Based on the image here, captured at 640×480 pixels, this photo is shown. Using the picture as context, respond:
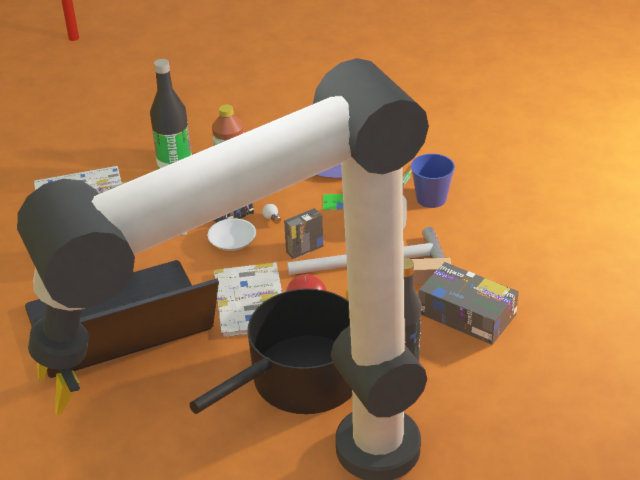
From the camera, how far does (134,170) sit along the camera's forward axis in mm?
2534

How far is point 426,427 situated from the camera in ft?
6.31

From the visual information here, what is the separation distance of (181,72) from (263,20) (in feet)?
1.07

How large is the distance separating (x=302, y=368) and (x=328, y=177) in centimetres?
70.6

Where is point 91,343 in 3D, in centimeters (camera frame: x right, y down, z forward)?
(-39.8, 18.0, 197.5)

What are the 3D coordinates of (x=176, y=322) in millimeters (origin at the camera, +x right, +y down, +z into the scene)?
(-258, 148, 2037)

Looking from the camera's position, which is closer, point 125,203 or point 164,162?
point 125,203

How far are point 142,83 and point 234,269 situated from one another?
2.567 ft

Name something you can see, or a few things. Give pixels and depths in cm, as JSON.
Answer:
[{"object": "bowl", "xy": [231, 234], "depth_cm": 234.0}, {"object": "laptop", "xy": [144, 315], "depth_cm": 195.8}]

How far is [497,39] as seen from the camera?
9.654 ft

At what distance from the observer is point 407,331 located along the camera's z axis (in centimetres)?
196.1

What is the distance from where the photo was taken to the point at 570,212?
2371 millimetres

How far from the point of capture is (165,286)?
220.7cm

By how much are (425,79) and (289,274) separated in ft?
2.62

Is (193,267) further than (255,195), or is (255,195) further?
(193,267)

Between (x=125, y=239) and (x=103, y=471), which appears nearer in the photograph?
(x=125, y=239)

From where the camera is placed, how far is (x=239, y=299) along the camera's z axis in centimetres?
217.3

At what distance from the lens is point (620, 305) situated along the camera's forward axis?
7.039 ft
